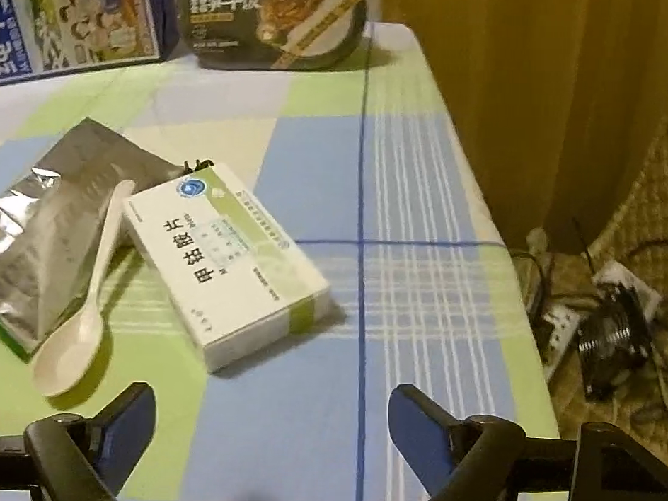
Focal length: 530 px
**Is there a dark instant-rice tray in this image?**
yes

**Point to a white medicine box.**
x=231, y=266

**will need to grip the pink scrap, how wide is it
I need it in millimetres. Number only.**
not visible

